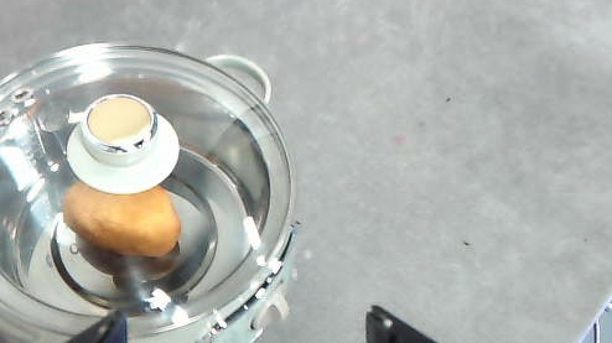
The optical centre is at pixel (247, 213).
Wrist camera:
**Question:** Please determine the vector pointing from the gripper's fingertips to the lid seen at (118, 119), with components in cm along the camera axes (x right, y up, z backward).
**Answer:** (-7.9, 8.5, -21.2)

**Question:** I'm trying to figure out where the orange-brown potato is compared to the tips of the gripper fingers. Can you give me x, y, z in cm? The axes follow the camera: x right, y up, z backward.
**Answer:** (-8.2, 1.9, -28.6)

